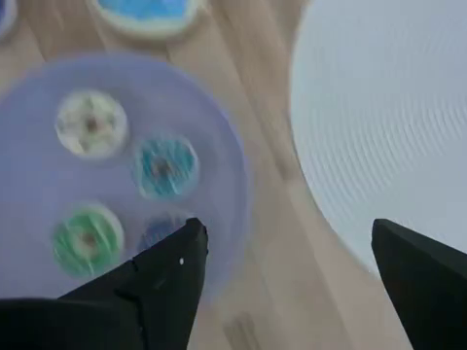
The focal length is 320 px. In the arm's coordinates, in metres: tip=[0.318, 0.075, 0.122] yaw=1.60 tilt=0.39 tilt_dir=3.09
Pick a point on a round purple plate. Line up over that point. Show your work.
Round purple plate: pixel (24, 180)
Going straight down, the gripper lands at: (269, 204)
Error right in the image ≈ -0.178 m
Error up in the image ≈ 0.018 m
Image right, in the arm's axes = (cos(yaw), sin(yaw)) = (cos(1.60), sin(1.60)) = (-0.029, 1.000)
Image up, in the arm's axes = (-sin(yaw), cos(yaw)) = (-1.000, -0.029)
Move = error right · image right + error up · image up = -0.178 · (-0.029, 1.000) + 0.018 · (-1.000, -0.029) = (-0.013, -0.179) m
New position = tip + move = (0.318, 0.075) + (-0.013, -0.179) = (0.305, -0.104) m
Distance to move = √((-0.013)² + (-0.179)²) = 0.179 m
Lined up already (within 0.02 m)? 0.179 ≥ 0.02, so no
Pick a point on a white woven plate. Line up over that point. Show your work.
White woven plate: pixel (431, 78)
Going straight down, the gripper lands at: (269, 204)
Error right in the image ≈ 0.131 m
Error up in the image ≈ 0.101 m
Image right, in the arm's axes = (cos(yaw), sin(yaw)) = (cos(1.60), sin(1.60)) = (-0.029, 1.000)
Image up, in the arm's axes = (-sin(yaw), cos(yaw)) = (-1.000, -0.029)
Move = error right · image right + error up · image up = 0.131 · (-0.029, 1.000) + 0.101 · (-1.000, -0.029) = (-0.105, 0.128) m
New position = tip + move = (0.318, 0.075) + (-0.105, 0.128) = (0.213, 0.203) m
Distance to move = √((-0.105)² + 0.128²) = 0.166 m
Lined up already (within 0.02 m)? 0.166 ≥ 0.02, so no
